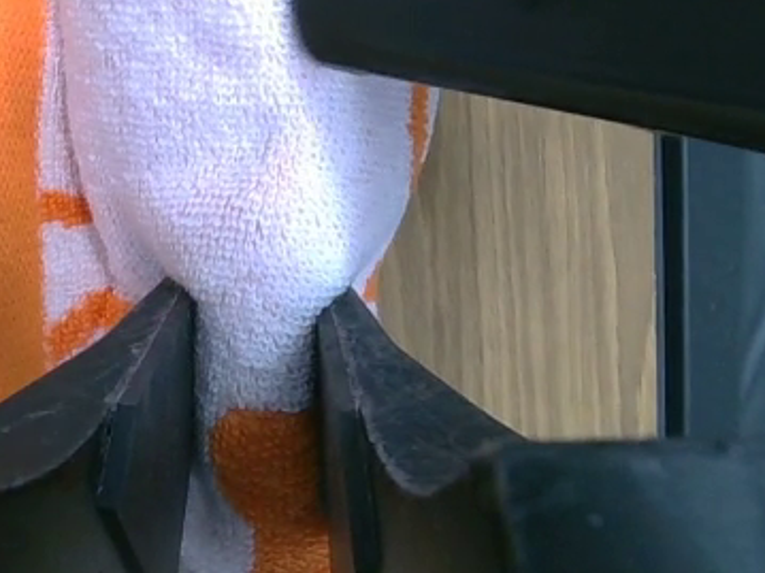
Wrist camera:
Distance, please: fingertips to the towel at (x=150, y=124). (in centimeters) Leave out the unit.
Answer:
4.3
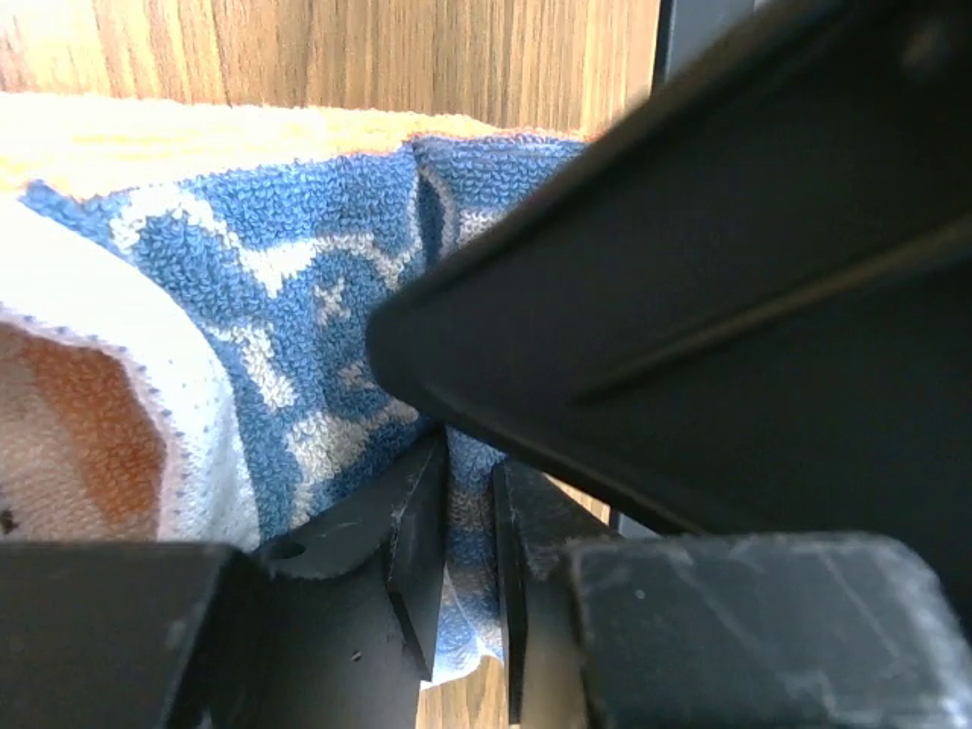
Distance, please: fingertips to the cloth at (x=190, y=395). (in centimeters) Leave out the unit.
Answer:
9.0
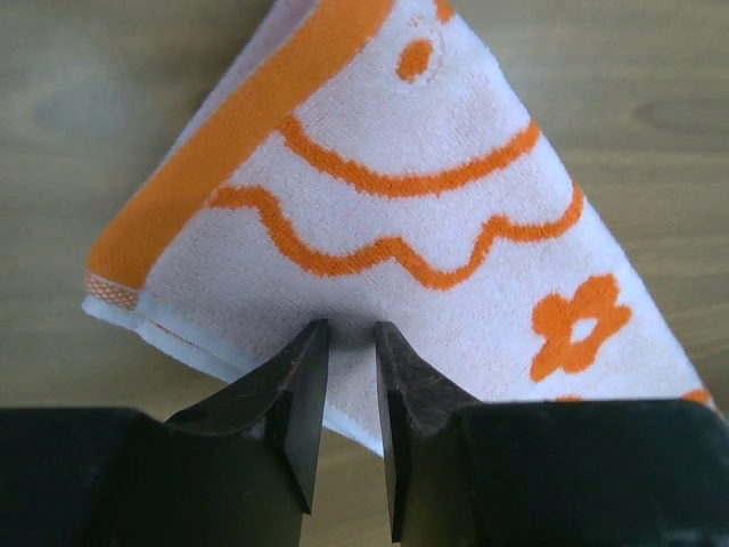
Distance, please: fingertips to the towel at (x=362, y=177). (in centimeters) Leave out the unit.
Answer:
5.0
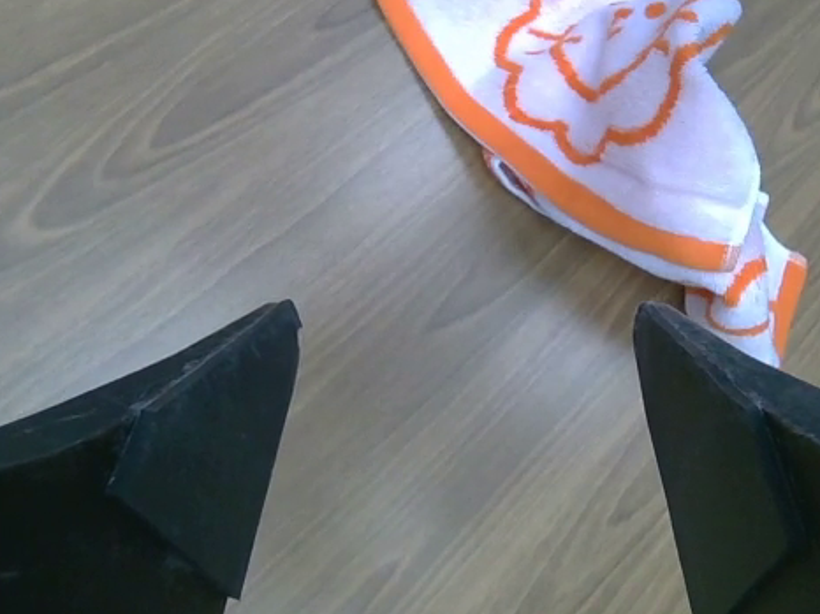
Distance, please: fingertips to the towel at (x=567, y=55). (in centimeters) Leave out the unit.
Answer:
22.3
